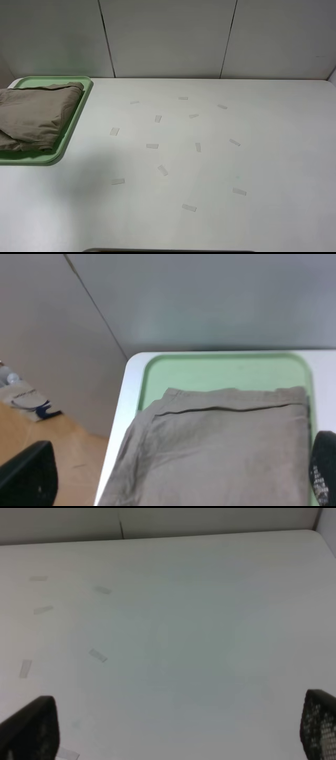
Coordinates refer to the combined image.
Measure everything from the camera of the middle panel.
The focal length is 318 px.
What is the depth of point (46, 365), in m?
0.749
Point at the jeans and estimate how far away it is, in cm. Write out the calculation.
Position in the image: (221, 448)
Opposite edges: (120, 446), (309, 446)
Size in pixels = 309 − 120 = 189 px
True size ≈ 25.3 cm
Depth = focal length × true size ÷ size in pixels = 318 × 25.3 ÷ 189 = 42.6 cm
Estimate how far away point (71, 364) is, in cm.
71.8
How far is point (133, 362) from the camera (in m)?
0.559
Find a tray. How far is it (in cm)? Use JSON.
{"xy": [225, 369], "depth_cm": 51.7}
